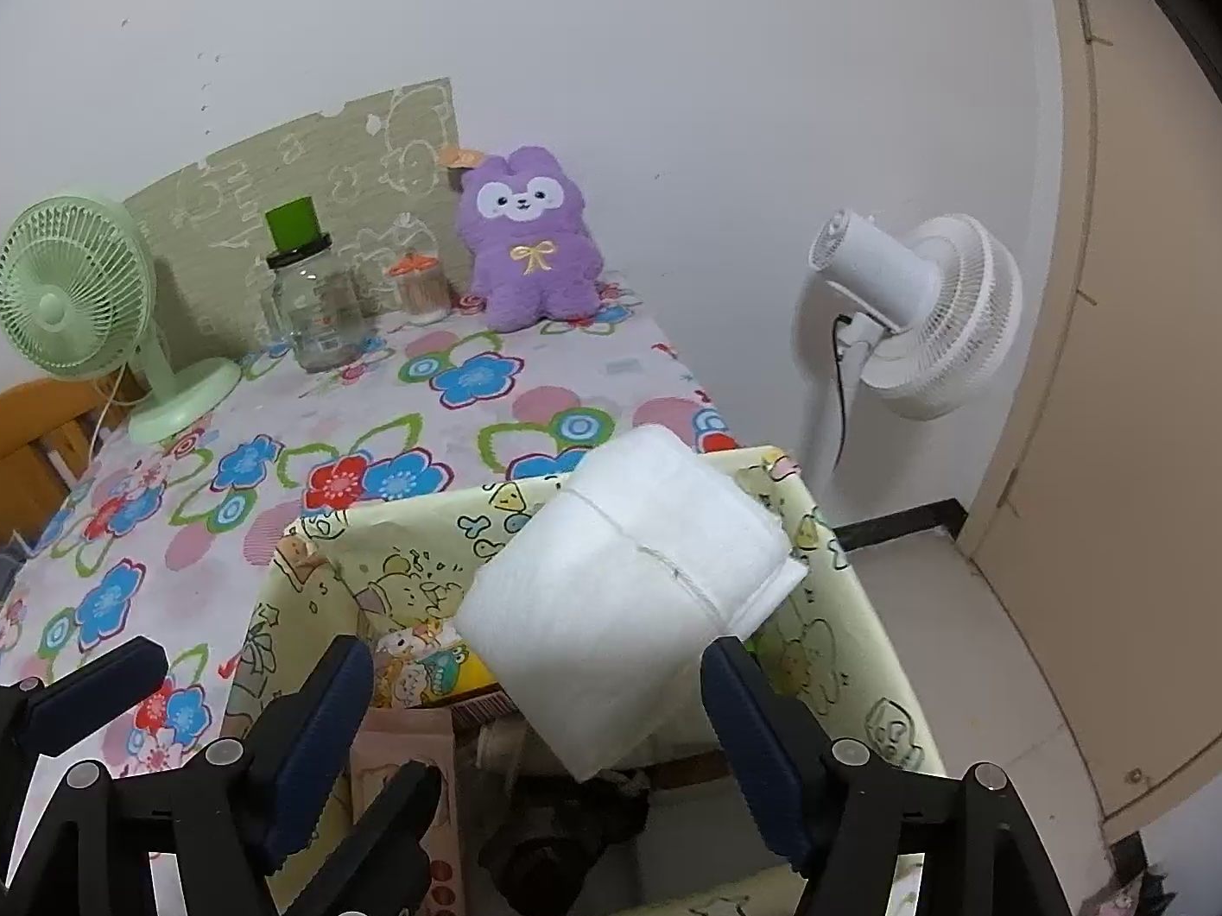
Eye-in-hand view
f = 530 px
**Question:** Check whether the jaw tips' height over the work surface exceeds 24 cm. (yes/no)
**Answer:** No

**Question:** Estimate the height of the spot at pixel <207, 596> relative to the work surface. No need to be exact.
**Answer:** ~0 cm

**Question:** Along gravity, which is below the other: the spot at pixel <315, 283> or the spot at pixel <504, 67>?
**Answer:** The spot at pixel <315, 283>

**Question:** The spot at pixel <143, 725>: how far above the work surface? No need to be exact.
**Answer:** ~0 cm

